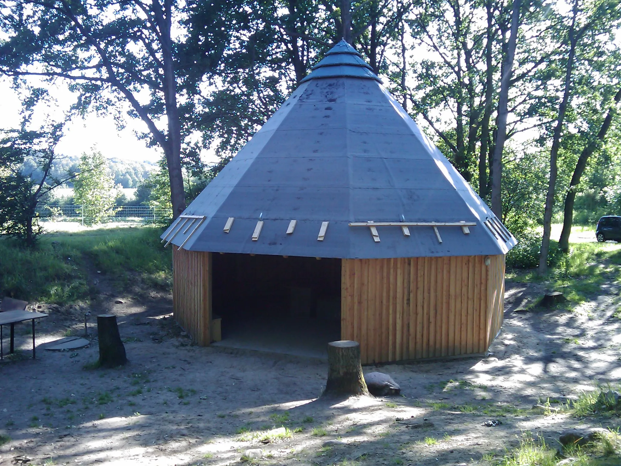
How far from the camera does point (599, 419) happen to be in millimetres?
5520

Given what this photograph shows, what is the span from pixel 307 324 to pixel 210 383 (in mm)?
5027

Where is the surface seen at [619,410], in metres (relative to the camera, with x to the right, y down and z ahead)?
(3.58, 2.06, 5.59)

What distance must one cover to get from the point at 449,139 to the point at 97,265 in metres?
18.7

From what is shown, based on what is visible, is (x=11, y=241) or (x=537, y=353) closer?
(x=537, y=353)

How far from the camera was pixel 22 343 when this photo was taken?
11984mm

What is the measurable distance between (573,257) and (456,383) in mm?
16220

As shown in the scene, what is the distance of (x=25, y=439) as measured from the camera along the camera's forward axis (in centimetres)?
635

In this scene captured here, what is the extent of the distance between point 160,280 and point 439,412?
1392 cm

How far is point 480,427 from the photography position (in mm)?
5875

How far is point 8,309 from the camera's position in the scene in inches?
498

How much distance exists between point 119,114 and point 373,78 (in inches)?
547

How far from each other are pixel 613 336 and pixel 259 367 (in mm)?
9335

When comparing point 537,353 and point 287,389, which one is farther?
point 537,353

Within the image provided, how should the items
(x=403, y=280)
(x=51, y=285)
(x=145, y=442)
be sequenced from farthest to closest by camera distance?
(x=51, y=285), (x=403, y=280), (x=145, y=442)

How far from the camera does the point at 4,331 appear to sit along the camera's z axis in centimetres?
1265

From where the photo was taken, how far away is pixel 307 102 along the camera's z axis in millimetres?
13461

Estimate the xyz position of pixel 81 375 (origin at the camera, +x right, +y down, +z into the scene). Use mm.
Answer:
(-4531, 2819, 9562)

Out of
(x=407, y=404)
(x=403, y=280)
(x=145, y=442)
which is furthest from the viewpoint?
(x=403, y=280)

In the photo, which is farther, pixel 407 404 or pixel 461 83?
pixel 461 83

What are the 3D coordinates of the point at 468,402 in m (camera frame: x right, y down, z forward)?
(2.66, 2.85, 8.12)

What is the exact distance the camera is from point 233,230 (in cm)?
1095

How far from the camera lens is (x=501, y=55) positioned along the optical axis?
23.2m
